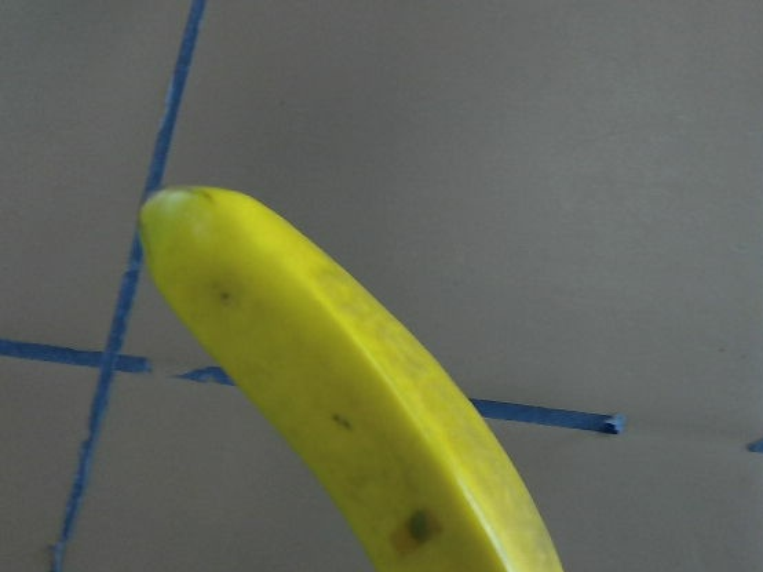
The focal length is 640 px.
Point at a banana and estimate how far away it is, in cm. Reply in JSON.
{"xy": [427, 488], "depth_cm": 11.1}
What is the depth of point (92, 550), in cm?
35.8
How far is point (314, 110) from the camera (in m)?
0.423
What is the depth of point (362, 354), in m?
0.115
